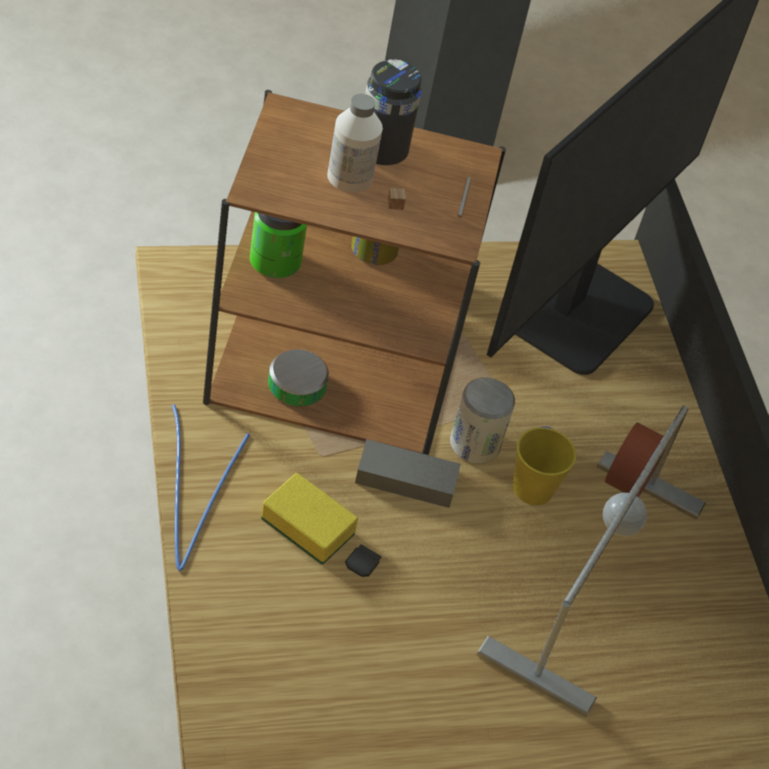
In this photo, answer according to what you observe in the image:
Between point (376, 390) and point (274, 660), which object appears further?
point (376, 390)

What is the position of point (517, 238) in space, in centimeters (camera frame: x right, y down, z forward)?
(30.1, -33.2, 368.0)

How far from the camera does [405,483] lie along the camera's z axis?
2.230 m

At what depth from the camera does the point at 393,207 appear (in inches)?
80.50

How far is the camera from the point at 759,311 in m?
3.638

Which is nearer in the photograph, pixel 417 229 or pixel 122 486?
pixel 417 229

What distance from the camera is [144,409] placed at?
320.5cm

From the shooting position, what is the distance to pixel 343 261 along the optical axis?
7.375 ft

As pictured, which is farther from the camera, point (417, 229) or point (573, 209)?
point (573, 209)

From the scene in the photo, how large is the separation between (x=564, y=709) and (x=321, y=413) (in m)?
0.550

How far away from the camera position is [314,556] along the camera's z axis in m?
2.156

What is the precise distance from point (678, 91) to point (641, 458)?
53.1cm

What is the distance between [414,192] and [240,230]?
1.538 m

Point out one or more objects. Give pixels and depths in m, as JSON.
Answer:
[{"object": "monitor", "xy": [611, 194], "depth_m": 2.293}, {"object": "can", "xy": [298, 377], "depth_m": 2.308}]

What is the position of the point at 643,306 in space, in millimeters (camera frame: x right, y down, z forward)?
(406, -123, 2549)

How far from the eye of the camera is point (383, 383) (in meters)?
2.371

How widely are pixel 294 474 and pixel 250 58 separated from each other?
1989mm

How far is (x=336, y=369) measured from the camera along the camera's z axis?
237.5cm
